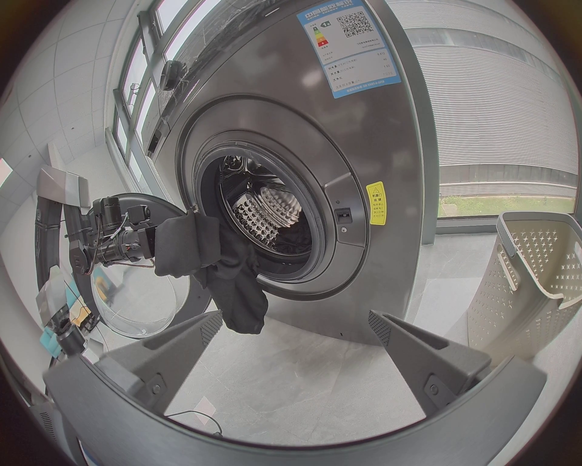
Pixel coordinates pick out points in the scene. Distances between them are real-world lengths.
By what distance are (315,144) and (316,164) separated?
2.5 cm

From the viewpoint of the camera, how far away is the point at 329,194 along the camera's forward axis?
7.82 inches

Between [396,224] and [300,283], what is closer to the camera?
[396,224]

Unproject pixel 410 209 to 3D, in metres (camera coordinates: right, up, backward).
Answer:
(0.135, 0.026, -0.151)

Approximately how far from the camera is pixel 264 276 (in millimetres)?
416

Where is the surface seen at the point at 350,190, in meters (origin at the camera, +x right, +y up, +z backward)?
(0.071, 0.050, -0.178)

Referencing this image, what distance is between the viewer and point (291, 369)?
419 millimetres

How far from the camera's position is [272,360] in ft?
1.52

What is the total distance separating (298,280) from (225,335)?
553 mm

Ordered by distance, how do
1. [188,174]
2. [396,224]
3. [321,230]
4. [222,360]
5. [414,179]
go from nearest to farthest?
1. [414,179]
2. [396,224]
3. [321,230]
4. [188,174]
5. [222,360]

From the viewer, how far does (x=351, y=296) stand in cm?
28.9

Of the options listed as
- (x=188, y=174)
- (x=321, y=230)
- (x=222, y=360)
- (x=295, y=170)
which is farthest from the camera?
(x=222, y=360)

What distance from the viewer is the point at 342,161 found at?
0.531 feet

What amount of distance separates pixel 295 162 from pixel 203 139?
0.591 ft

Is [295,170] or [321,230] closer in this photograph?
[295,170]

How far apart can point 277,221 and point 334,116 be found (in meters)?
0.51

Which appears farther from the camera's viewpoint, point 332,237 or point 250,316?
point 250,316

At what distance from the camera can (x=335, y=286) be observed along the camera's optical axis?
298 millimetres

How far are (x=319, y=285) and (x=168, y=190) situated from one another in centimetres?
49.1

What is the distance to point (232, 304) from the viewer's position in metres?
0.32

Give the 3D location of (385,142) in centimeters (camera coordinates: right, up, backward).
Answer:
(9.3, 8.8, -12.7)

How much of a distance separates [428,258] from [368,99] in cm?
73.8

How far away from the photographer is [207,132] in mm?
219
